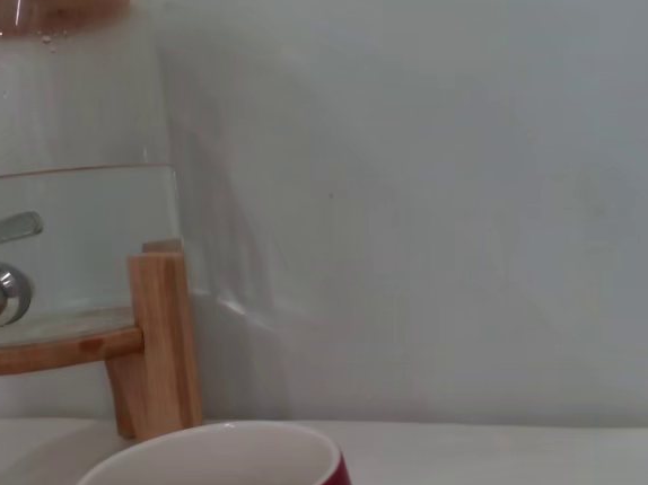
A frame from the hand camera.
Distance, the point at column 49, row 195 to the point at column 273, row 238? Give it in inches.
Around 6.8in.

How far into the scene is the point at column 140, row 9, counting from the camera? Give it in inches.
It's roughly 16.4in from the lens.

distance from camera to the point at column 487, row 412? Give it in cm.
46.2cm or so.

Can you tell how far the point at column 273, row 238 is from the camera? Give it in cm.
The depth is 49.1cm.

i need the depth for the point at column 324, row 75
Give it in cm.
46.6cm or so.

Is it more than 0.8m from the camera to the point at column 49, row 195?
no

